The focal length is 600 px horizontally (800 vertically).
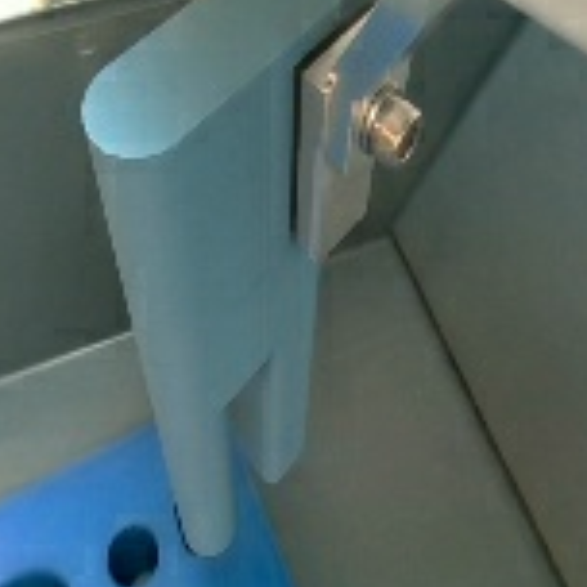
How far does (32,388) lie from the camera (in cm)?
34.6

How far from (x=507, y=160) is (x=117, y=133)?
307mm

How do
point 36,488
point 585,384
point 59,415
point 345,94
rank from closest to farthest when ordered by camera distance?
point 345,94 → point 36,488 → point 585,384 → point 59,415

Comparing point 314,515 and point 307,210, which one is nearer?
point 307,210

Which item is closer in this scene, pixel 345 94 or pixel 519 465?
pixel 345 94

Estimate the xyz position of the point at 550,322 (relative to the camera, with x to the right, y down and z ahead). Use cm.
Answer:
(13.9, 1.2, 33.4)

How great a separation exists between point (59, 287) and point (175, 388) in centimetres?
21.4

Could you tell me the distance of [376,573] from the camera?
0.31 metres

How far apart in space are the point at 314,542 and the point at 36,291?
0.610ft

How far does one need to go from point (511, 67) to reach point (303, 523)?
0.780ft

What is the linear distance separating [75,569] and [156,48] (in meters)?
0.20

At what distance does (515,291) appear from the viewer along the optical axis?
351mm

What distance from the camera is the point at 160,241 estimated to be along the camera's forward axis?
117 millimetres

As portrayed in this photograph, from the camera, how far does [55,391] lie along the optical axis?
0.35 metres

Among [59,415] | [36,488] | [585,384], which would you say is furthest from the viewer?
[59,415]

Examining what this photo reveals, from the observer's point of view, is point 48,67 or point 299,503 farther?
point 299,503

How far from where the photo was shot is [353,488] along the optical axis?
33.2 centimetres

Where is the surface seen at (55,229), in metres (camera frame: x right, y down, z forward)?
(-0.130, -0.026, 0.322)

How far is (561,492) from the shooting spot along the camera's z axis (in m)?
0.32

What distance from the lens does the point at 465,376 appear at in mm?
363

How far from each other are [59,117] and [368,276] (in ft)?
0.67

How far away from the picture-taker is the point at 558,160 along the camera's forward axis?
1.132 ft

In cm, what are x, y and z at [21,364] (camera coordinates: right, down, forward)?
(-16.2, 3.2, 34.9)
